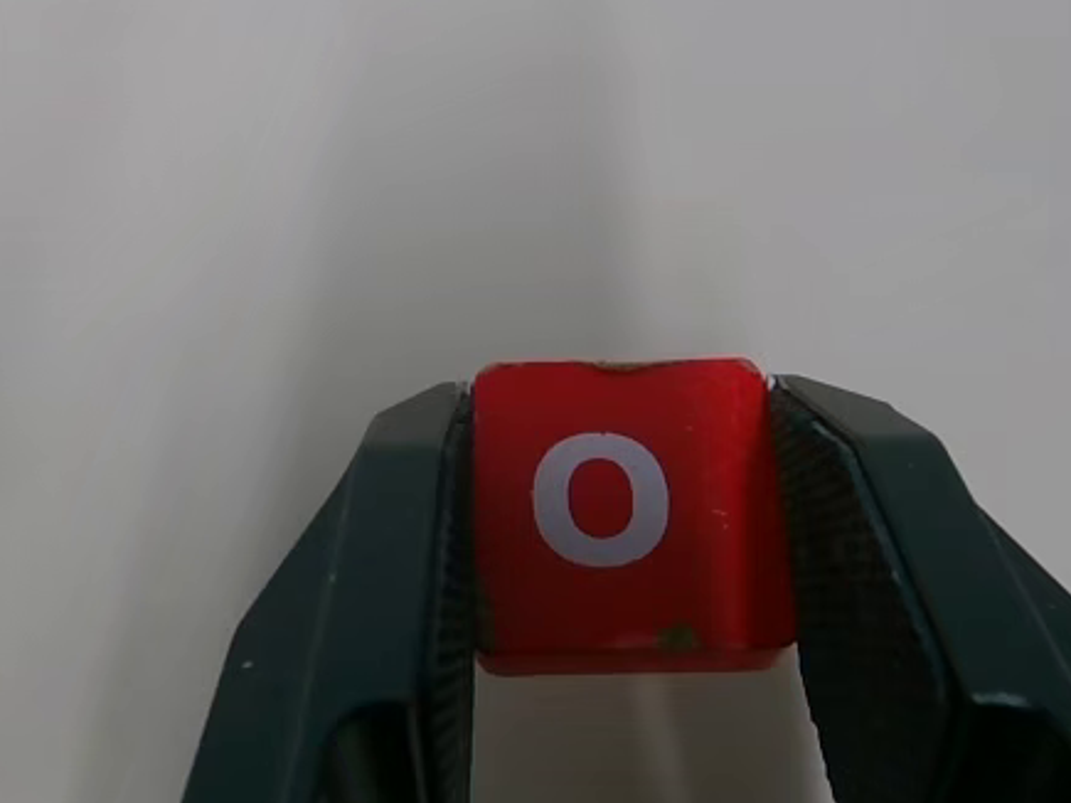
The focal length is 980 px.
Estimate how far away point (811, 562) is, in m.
0.082
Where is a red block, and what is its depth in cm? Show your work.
Position in the image: (629, 533)
Edge pixels: (629, 368), (635, 669)
Size in pixels = √((635 - 629)² + (669 - 368)²) = 301 px
Real size ≈ 2.8 cm
Distance from the camera = focal length · real size / size in pixels = 980 · 2.8 / 301 = 9.1 cm
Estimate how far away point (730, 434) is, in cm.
9.1
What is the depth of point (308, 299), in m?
0.145
